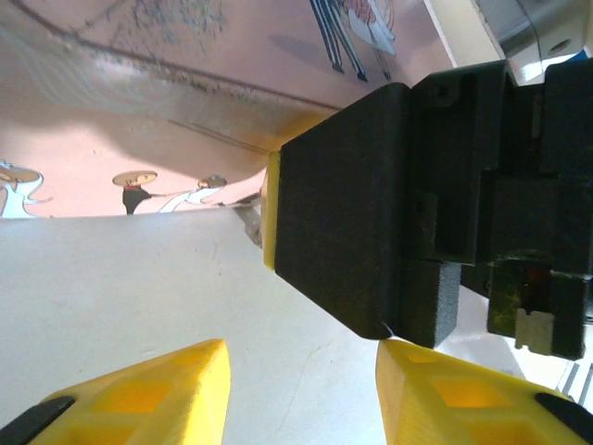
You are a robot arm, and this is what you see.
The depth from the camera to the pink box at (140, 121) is 8.3 centimetres.
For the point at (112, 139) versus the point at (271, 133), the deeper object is the point at (271, 133).
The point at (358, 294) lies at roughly 8.8 centimetres from the camera.
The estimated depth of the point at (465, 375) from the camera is 7.0 centimetres.
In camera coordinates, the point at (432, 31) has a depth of 23.4 centimetres.
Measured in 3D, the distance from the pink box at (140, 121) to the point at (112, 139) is 1.0 centimetres.
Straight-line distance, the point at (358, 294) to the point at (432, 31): 21.6 centimetres.
